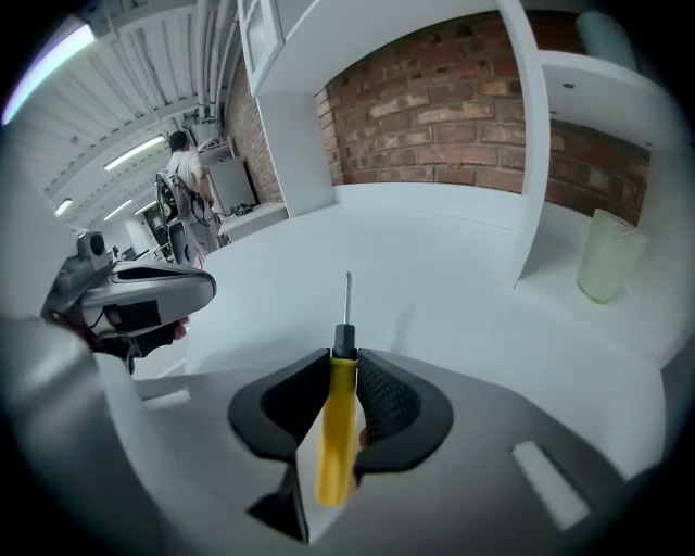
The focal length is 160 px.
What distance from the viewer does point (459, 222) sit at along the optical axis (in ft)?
1.105

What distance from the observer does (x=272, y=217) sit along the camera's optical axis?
3.723 ft

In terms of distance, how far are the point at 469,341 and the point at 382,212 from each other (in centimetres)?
44.7

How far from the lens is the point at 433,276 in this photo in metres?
0.205

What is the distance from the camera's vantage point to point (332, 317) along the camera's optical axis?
0.600 ft

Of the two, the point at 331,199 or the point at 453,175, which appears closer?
the point at 453,175

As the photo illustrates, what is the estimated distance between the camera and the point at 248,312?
21.7 cm

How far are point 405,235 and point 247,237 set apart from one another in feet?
1.914

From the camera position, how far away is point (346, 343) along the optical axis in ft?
0.363

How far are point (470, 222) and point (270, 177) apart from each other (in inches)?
70.83

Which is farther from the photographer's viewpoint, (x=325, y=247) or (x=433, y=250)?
(x=325, y=247)

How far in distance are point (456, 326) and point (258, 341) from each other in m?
0.215

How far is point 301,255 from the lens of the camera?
339 millimetres

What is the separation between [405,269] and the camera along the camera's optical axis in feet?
0.751

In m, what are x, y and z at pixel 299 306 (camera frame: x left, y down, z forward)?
(0.064, 0.042, 0.209)

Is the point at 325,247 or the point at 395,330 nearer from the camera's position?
the point at 395,330

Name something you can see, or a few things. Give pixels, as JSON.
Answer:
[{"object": "screwdriver", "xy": [338, 424]}, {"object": "pale translucent cup", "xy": [607, 258]}]

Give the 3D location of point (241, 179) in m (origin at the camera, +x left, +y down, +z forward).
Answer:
(1.550, -1.392, 1.951)
